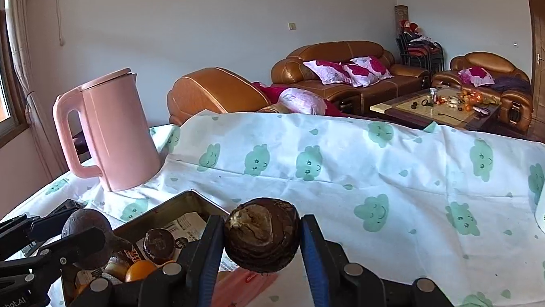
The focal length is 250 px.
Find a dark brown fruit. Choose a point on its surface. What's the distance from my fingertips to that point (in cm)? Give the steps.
Where the fingertips would meet: pixel (262, 226), depth: about 12.9 cm
Dark brown fruit: pixel (262, 230), depth: about 10.6 cm
Ahead = object depth - fingertip depth = 10.6 - 12.9 = -2.3 cm
Right of the fingertips: about 0.0 cm
Down from the fingertips: about -0.5 cm
Distance = sqrt(ahead^2 + right^2 + down^2) = sqrt((-2.3)^2 + 0.0^2 + (-0.5)^2) = 2.4 cm
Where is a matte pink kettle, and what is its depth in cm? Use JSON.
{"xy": [107, 104], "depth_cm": 36.9}
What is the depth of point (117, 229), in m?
0.249
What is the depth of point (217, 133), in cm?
47.6
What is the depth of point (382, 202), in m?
0.289
